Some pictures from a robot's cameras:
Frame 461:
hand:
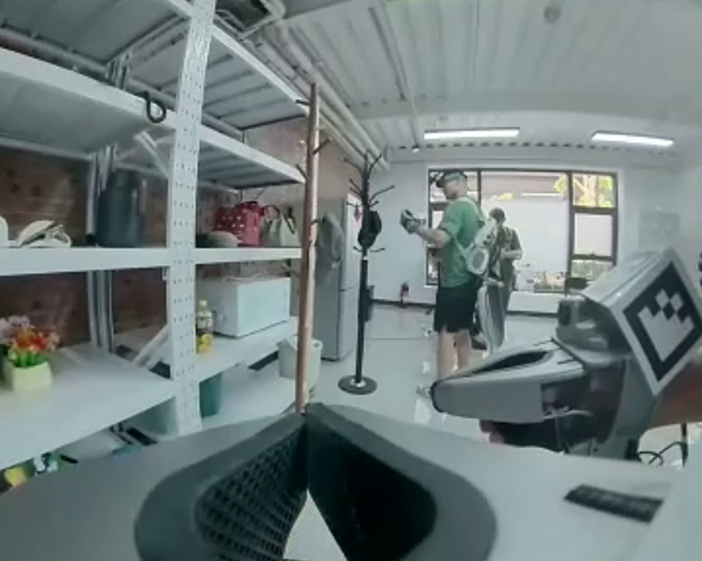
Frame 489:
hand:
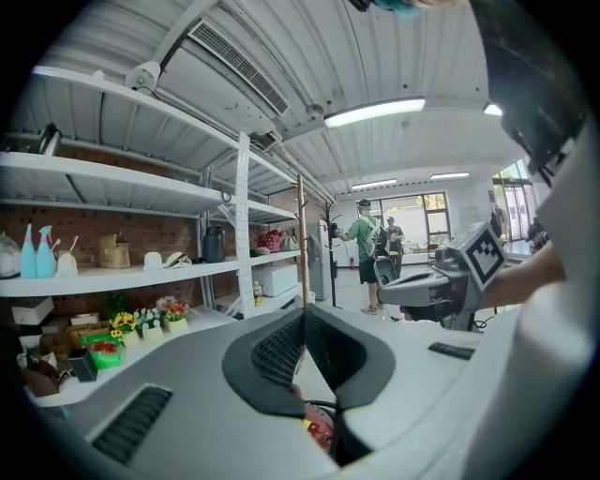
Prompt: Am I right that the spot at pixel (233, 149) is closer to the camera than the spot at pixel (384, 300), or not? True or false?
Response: False

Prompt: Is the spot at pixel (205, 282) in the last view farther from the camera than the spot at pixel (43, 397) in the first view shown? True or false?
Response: True

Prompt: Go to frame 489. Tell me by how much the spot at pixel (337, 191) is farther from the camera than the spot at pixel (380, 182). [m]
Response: 1.67 m

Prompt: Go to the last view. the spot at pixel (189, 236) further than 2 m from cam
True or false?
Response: False

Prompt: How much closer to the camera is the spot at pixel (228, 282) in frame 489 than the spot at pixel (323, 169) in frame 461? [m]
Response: 2.02 m

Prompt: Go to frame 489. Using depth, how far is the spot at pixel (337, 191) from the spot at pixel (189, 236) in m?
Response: 4.90 m

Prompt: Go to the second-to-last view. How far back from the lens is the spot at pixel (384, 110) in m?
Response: 3.43 m

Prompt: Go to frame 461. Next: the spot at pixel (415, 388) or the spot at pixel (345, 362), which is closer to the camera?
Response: The spot at pixel (415, 388)

